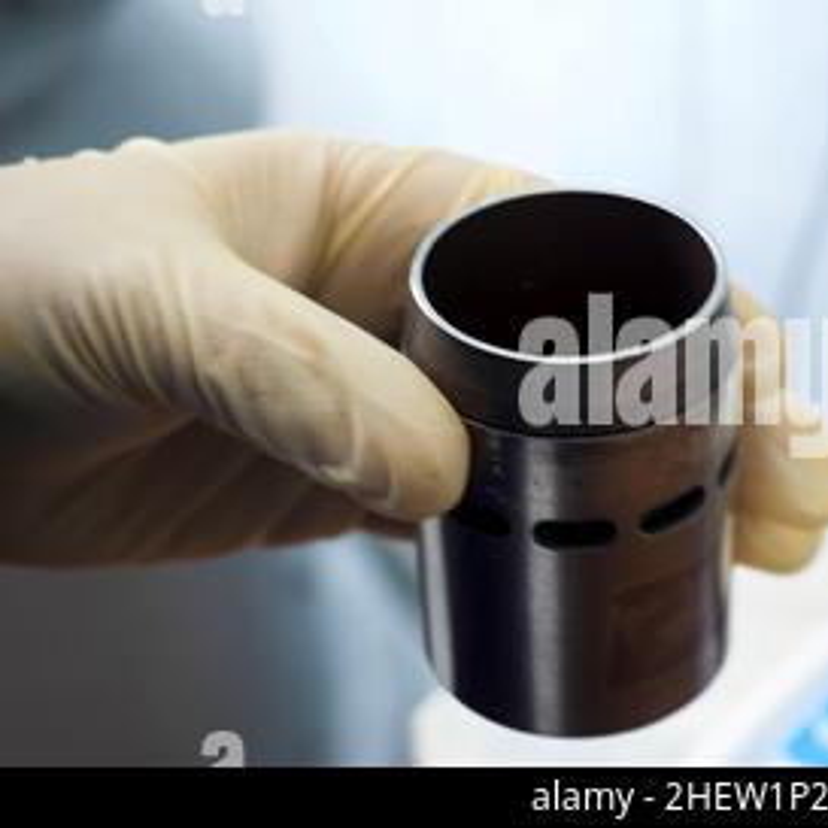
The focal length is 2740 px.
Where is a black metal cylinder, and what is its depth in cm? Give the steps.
Position in the image: (580, 483)
Edges: (568, 192), (586, 732)
Apparent span = √((586 − 568)² + (732 − 192)²) = 540 px
Physical span ≈ 8.8 cm
Distance from the camera = focal length × physical span ÷ apparent span = 2740 × 8.8 ÷ 540 = 44.7 cm
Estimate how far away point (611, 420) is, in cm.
41.7
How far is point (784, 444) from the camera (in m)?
0.509
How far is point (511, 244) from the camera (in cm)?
44.9
